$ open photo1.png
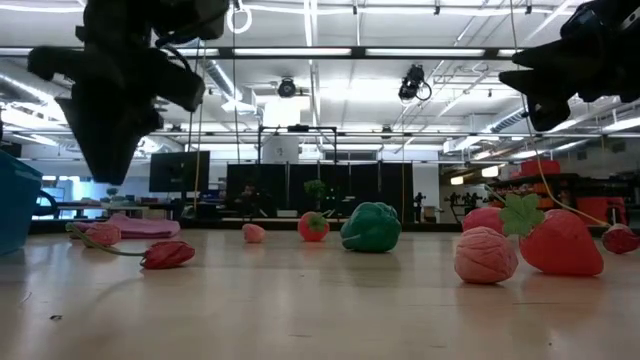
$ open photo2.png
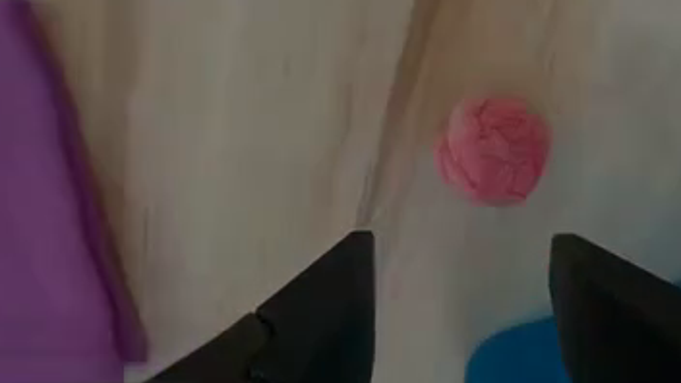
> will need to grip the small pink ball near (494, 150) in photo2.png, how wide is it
Around 2.8 centimetres
